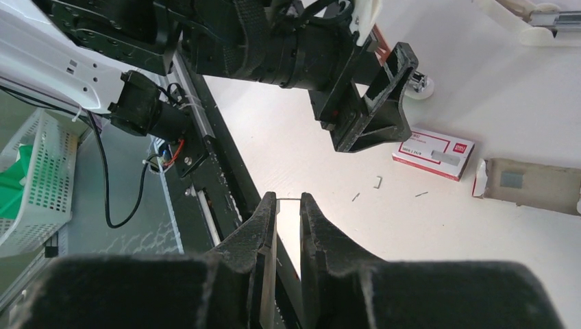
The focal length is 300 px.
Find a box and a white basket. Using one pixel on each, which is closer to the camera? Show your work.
Box: at (436, 152), depth ≈ 28.6 cm
White basket: at (47, 197), depth ≈ 65.7 cm
Depths: 28.6 < 65.7
Closer: box
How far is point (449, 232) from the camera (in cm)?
27.5
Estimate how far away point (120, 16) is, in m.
0.172
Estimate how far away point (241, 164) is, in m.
0.457
